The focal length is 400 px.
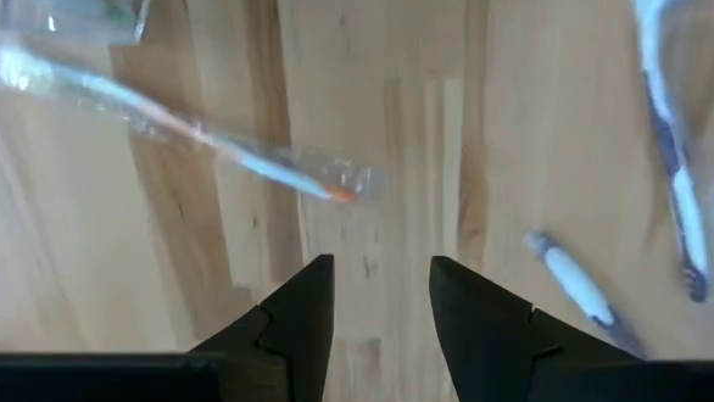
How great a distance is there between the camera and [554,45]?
0.636 feet

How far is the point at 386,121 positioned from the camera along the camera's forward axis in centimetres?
20.7

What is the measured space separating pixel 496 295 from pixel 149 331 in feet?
0.800

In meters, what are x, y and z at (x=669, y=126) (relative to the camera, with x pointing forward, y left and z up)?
(0.203, -0.159, 0.038)

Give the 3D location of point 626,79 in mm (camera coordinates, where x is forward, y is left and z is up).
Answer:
(198, -133, 60)

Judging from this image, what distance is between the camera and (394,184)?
21.7 cm

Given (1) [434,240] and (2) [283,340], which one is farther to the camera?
(1) [434,240]

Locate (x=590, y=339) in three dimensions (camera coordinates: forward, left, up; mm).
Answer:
(64, -38, -22)

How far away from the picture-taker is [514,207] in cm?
21.9

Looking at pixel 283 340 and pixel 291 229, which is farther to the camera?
pixel 291 229

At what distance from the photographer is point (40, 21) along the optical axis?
19.5cm

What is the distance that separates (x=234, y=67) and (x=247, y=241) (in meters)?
0.096

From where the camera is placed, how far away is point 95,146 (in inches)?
8.40

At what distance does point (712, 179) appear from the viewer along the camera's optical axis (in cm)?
21.2

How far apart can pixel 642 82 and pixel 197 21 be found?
221mm

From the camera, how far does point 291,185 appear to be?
21.8cm

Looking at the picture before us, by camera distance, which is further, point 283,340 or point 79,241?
point 79,241

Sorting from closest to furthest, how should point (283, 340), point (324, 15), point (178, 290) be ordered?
point (283, 340)
point (324, 15)
point (178, 290)

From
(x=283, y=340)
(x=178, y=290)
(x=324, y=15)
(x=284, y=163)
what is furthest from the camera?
(x=178, y=290)

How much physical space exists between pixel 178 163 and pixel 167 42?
0.062 meters

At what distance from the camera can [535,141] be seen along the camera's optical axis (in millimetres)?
208

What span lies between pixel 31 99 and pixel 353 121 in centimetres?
17.3

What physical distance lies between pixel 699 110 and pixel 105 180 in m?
0.317
